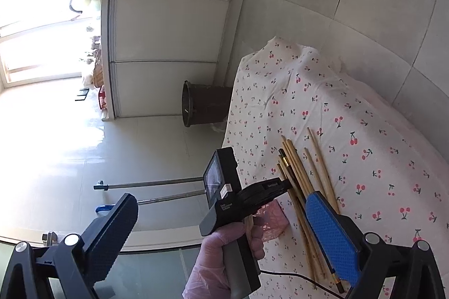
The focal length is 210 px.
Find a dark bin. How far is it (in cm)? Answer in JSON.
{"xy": [204, 104], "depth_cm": 109.7}
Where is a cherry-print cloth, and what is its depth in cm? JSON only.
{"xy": [393, 184], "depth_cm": 17.5}
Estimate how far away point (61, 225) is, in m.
0.680
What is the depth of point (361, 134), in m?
0.226
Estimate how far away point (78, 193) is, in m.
0.826
